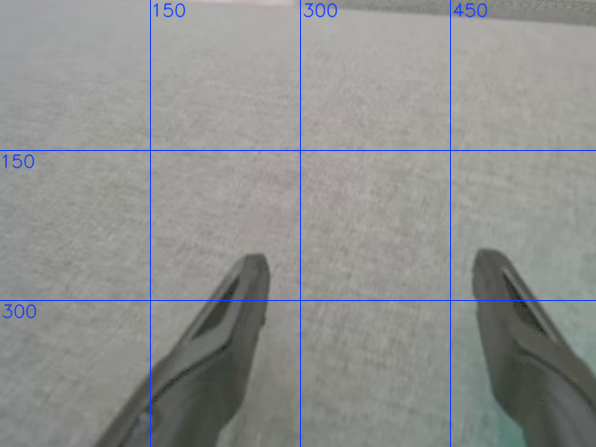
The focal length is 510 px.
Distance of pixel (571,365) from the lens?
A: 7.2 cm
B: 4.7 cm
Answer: A
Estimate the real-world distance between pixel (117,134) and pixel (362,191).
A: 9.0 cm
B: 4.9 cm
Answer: A
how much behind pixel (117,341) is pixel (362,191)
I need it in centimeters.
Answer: 2.5 cm.
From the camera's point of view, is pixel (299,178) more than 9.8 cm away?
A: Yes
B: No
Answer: A
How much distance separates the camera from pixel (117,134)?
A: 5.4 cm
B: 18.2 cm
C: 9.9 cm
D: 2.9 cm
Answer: B
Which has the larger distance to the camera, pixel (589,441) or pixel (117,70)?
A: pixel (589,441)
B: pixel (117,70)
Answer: B
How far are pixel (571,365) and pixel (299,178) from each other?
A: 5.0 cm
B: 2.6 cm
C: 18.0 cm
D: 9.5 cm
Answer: D
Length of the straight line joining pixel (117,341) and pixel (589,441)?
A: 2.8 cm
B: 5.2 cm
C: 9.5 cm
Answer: C
